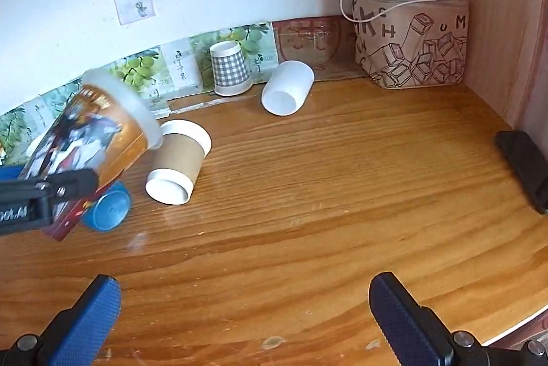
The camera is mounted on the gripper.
(1) If the white cup @ <287, 87> were in the middle of the frame, which direction, right or left, would the camera turn to put the brown-sleeved cup @ <178, 162> there instead?
Solution: Left
(2) If the arm picks up objects in order from the right of the image to the left, which does it grab first, the white cup @ <287, 87> or the brown-sleeved cup @ <178, 162>?
Solution: The white cup
